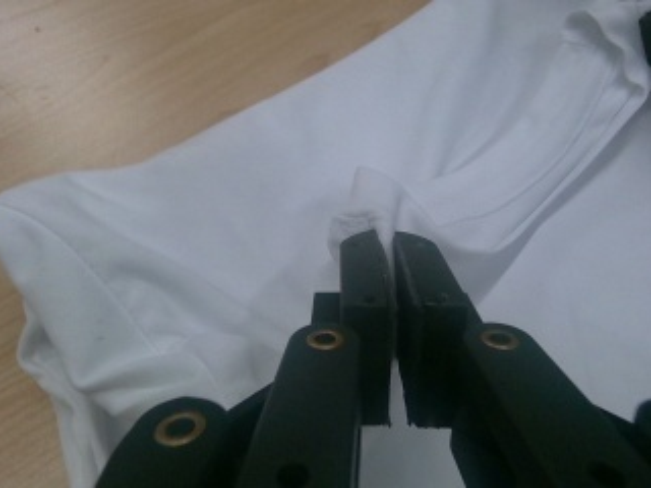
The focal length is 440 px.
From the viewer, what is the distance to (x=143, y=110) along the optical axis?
0.174 m

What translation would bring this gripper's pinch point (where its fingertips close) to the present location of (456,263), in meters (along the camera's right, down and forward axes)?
(0.021, -0.002, 0.005)

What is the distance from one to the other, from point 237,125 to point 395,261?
0.330 ft

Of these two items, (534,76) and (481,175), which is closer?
(481,175)

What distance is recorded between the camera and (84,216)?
0.128m

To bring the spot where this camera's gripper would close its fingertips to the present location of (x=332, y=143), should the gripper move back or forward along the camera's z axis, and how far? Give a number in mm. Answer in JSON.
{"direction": "forward", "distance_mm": 50}

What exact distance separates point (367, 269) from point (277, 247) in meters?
0.050

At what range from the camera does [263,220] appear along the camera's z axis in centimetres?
13.8

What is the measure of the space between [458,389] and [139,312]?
7.8 centimetres

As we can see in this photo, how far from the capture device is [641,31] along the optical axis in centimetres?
15.6

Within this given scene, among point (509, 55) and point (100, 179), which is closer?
point (100, 179)

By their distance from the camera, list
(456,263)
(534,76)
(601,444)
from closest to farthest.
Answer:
(601,444) < (456,263) < (534,76)

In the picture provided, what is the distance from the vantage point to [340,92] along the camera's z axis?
17.7 cm

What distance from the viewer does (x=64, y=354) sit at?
99 millimetres

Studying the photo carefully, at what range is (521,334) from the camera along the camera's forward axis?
70mm

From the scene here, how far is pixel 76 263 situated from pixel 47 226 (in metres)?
0.016

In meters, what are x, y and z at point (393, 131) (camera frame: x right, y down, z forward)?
(0.026, -0.043, 0.165)

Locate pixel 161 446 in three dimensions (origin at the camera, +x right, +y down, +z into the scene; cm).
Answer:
(-2.1, 2.5, 5.6)

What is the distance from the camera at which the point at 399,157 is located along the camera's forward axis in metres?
0.159

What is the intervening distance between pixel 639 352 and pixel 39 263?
6.24 inches

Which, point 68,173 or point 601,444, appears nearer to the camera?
point 601,444

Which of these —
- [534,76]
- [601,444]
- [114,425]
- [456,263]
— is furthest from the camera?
[534,76]

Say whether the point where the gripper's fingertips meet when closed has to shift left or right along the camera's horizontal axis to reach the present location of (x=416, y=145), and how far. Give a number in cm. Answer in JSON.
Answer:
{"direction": "right", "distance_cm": 1.9}

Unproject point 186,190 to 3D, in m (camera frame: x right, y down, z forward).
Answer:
(-0.045, -0.017, 0.144)

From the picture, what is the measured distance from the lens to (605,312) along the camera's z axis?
124 mm

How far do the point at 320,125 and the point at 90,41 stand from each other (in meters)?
0.111

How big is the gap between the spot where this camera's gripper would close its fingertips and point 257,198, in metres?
0.053
